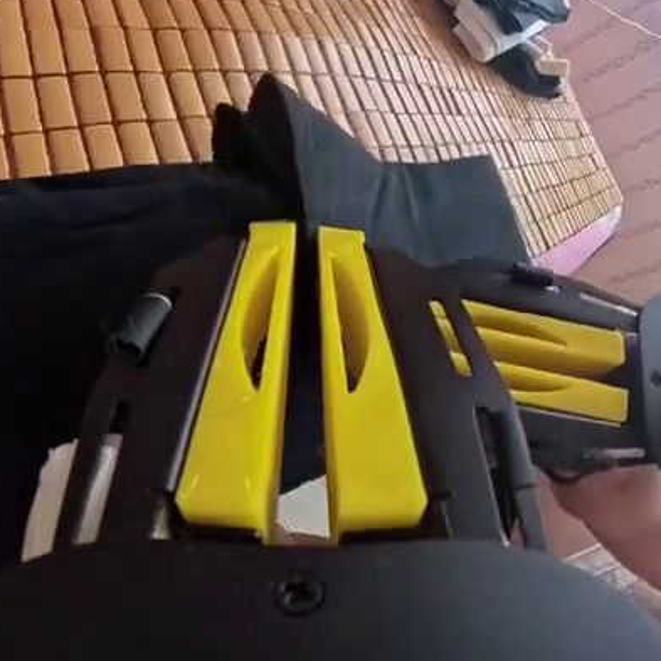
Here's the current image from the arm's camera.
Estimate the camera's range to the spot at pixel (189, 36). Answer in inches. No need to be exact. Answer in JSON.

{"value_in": 12}

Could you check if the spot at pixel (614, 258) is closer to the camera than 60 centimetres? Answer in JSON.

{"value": false}

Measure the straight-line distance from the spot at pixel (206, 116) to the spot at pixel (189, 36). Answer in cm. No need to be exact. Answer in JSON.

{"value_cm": 7}

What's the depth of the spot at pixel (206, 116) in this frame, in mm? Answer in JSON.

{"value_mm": 309}

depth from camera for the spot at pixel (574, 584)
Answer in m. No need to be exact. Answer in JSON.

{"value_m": 0.05}

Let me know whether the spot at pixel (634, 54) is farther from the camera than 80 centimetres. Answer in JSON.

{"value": true}

